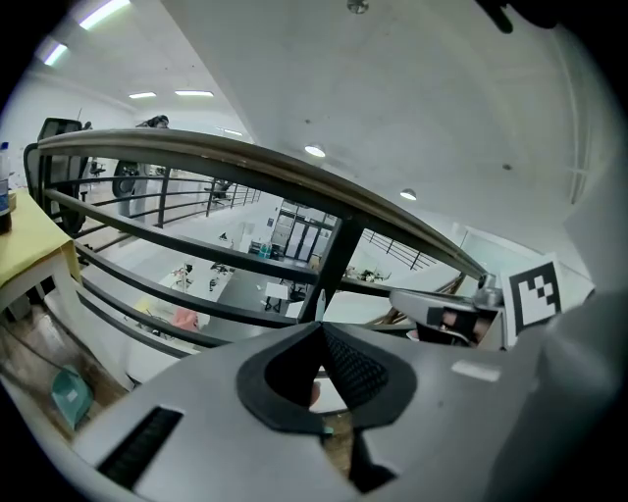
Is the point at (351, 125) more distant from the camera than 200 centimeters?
Yes
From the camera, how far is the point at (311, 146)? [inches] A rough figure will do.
122 inches from the camera.
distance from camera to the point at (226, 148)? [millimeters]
Depth: 212 millimeters.
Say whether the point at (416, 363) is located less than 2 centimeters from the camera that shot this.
No
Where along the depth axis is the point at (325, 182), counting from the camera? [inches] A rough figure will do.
Approximately 11 inches.
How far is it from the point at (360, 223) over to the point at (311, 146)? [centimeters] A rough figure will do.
It's about 368 centimeters.
